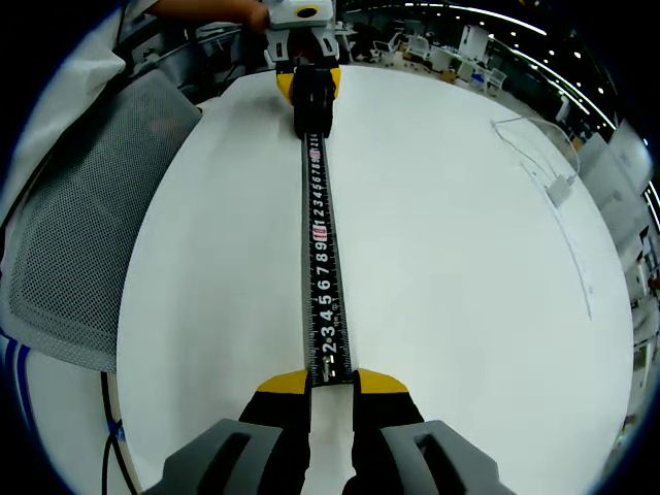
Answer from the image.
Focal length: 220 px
shallower of the surface at (236, 232) and the surface at (414, 319): the surface at (414, 319)
camera-to-surface at (285, 126) distance: 9.3 inches
sensor-to-surface at (265, 355) distance: 5.1 inches
nearer to lens (the surface at (275, 362) / the surface at (204, 255)): the surface at (275, 362)
sensor-to-surface at (177, 251) distance: 6.2 inches
3D distance between the surface at (177, 251) and the surface at (204, 255): 1.2 inches
